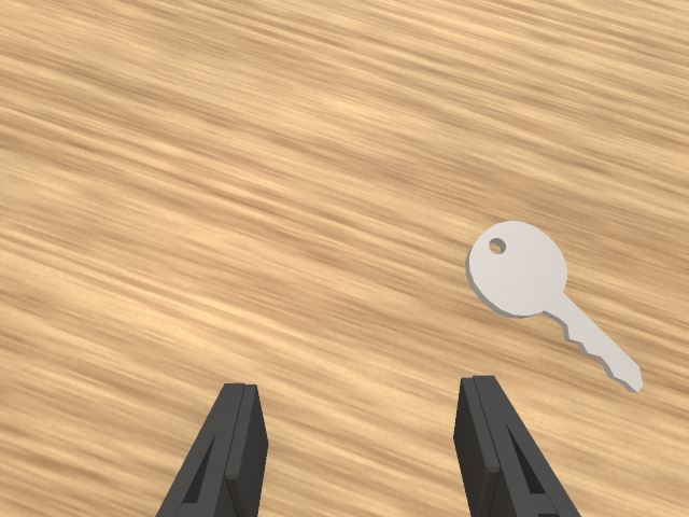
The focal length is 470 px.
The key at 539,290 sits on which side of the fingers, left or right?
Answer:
right
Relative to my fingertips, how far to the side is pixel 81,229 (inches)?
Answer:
2.5in left
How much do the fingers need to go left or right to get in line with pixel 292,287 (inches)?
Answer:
0.6in left
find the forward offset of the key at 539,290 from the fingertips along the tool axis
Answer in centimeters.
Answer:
2.5cm
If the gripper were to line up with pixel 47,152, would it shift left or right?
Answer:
left
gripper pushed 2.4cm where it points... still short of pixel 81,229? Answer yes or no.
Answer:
yes
